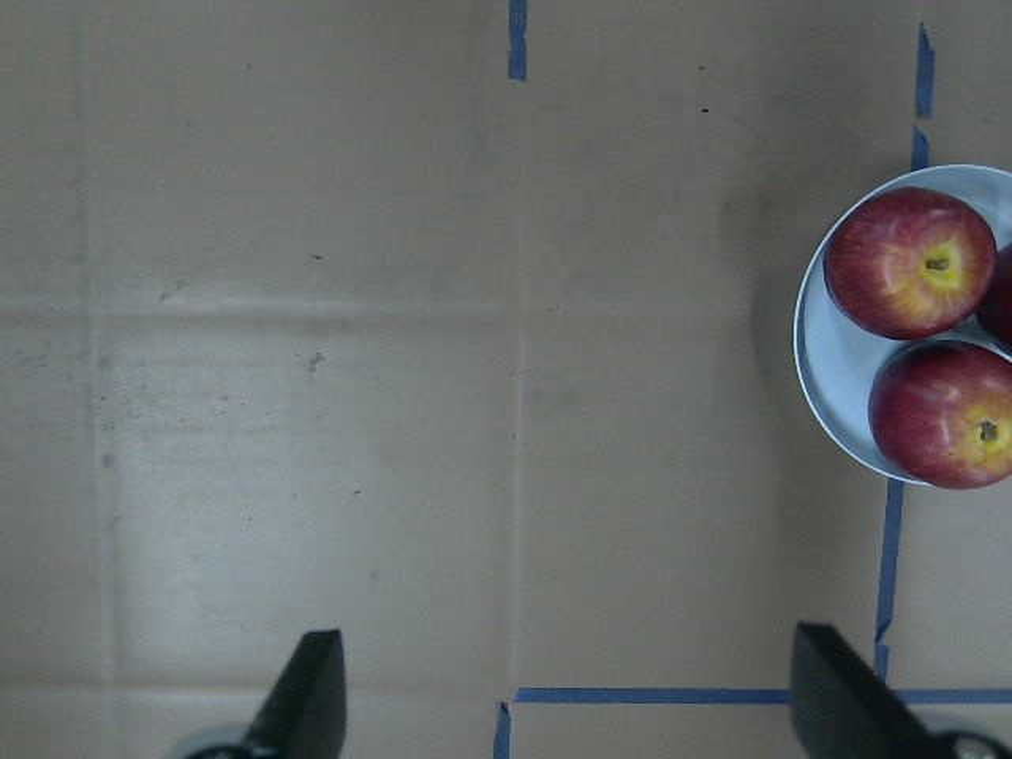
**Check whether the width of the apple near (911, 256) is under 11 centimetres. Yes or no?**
Yes

